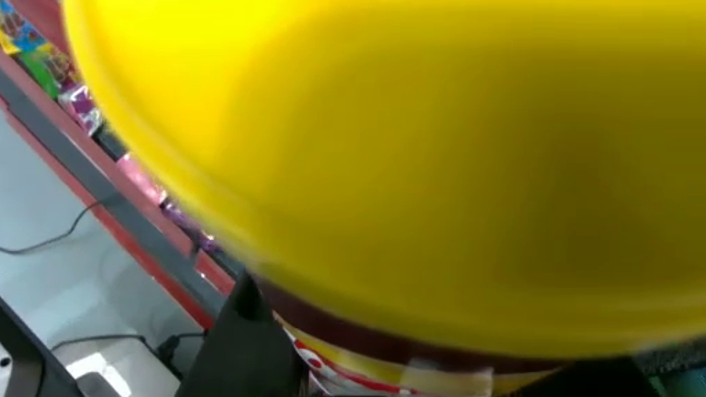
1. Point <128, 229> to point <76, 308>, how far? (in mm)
About 207 mm apart.
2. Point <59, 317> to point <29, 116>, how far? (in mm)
About 545 mm apart.
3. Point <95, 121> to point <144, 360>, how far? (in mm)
About 533 mm apart.
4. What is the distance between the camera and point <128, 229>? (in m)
It's about 1.084 m away.
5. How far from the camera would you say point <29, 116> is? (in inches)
Close to 47.6 in.
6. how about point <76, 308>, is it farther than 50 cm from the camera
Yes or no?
Yes
